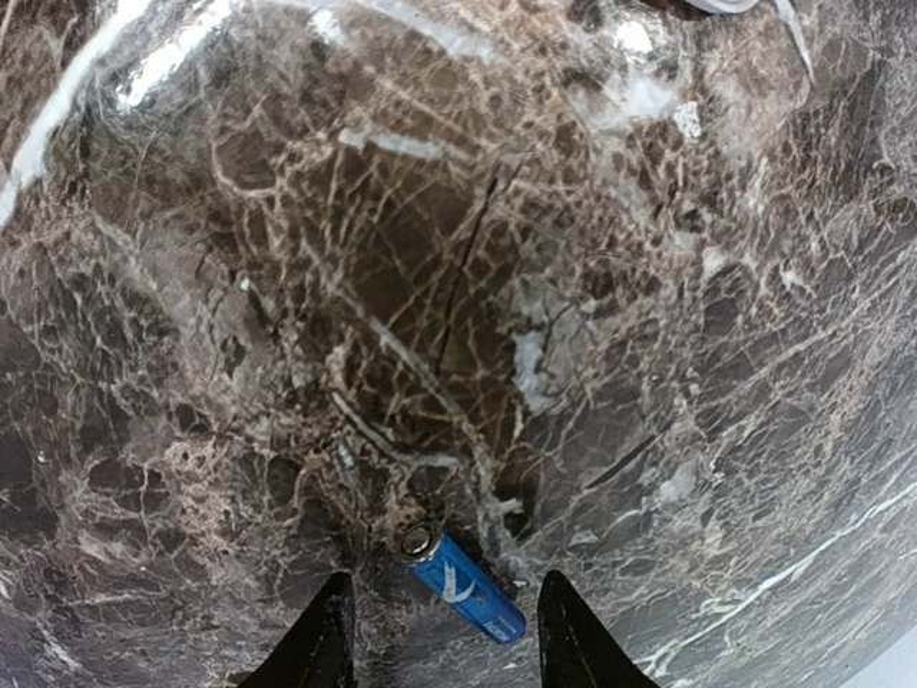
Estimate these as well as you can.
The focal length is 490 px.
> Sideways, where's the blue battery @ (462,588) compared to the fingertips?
right by 0.1 inches
